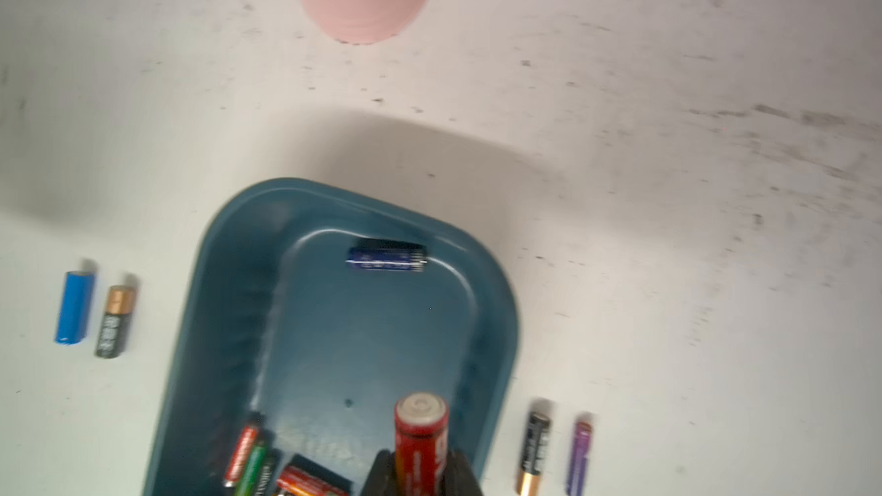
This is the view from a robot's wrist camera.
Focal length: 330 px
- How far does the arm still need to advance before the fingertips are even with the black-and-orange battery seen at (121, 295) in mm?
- Roughly 142mm.
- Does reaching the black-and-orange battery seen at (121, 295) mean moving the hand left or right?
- Left.
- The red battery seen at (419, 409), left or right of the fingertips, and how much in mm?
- 1mm to the right.
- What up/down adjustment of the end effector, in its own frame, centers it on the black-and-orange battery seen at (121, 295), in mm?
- 27mm down.
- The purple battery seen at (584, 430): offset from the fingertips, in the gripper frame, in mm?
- 106mm to the right, 83mm down, 85mm forward.
